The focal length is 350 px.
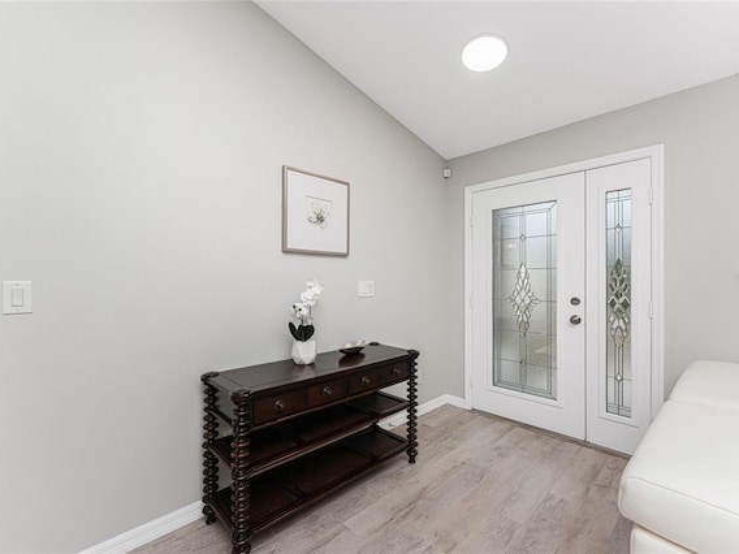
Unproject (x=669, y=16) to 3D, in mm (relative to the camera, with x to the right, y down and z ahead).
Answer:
(1500, -1305, 1745)

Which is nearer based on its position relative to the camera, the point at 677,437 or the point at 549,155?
the point at 677,437

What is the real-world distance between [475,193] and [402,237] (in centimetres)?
86

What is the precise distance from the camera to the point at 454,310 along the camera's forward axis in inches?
132

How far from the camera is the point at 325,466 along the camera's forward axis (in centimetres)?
204

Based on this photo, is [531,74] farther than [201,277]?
Yes

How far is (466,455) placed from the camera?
7.93 ft

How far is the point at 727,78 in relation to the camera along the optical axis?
2055 millimetres

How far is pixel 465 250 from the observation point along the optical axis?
3.26 metres

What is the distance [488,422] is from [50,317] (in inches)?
118

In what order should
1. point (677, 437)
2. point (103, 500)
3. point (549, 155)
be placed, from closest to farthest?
point (677, 437) < point (103, 500) < point (549, 155)

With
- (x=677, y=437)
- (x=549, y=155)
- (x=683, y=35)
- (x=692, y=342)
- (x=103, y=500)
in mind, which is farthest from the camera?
(x=549, y=155)

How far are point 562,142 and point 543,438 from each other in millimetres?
2282

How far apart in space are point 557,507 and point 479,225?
7.04 feet

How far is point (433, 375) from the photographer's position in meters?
3.23

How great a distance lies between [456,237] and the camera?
3340 mm

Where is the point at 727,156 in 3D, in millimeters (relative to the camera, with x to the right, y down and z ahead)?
(2112, -709, 2059)

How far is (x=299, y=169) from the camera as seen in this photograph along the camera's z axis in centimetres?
218

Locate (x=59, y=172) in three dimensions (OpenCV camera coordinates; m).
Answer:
(-1.27, -0.43, 1.40)

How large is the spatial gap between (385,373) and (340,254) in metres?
0.86

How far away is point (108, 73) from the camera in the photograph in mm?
1513

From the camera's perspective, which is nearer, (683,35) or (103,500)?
(103,500)

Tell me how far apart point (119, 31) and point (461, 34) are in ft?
5.74
